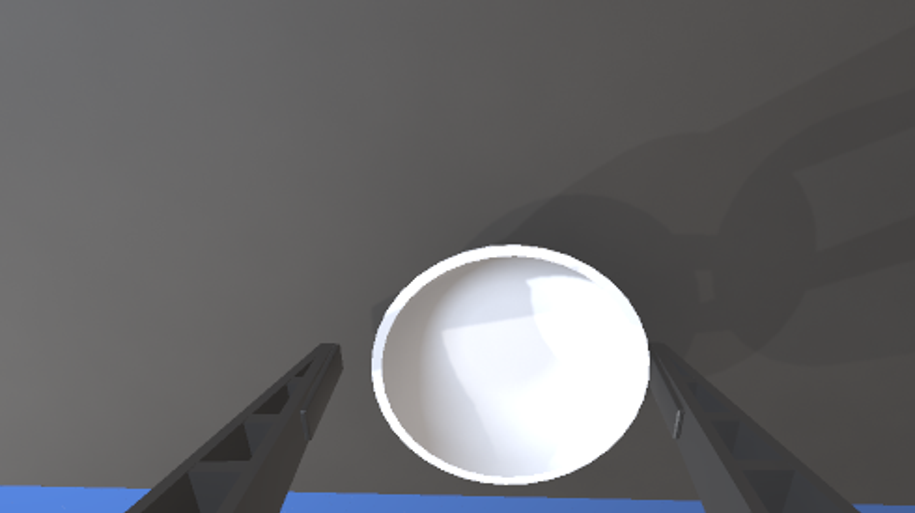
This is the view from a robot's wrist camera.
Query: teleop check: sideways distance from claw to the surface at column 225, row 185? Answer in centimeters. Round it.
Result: left: 8 cm
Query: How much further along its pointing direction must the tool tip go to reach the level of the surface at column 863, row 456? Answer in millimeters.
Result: 13 mm
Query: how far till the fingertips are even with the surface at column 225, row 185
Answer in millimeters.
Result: 19 mm
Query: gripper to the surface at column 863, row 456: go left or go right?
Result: right
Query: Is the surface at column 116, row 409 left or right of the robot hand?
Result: left
